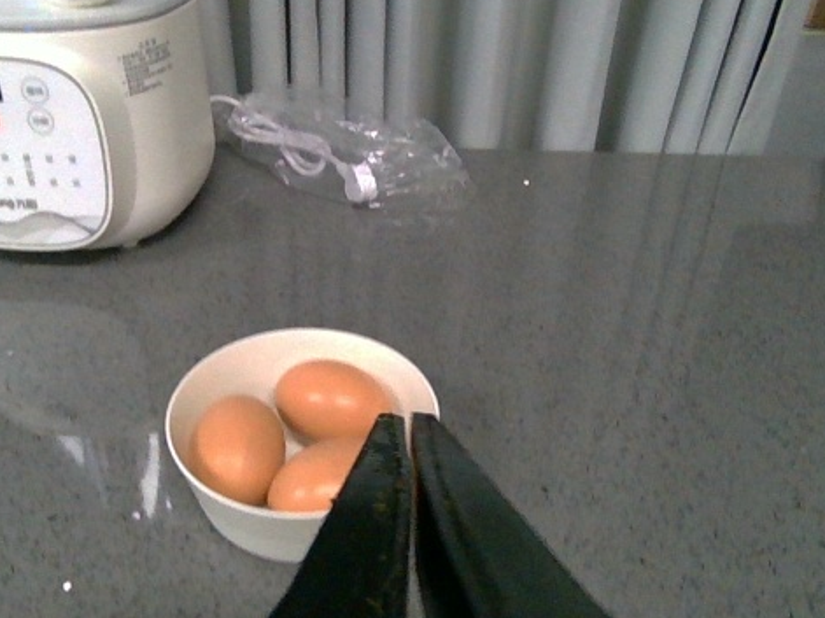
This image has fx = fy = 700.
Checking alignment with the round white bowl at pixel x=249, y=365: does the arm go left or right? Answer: left
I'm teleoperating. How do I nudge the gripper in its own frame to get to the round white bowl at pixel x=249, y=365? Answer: 5.0 cm left, 13.9 cm down, 19.9 cm forward
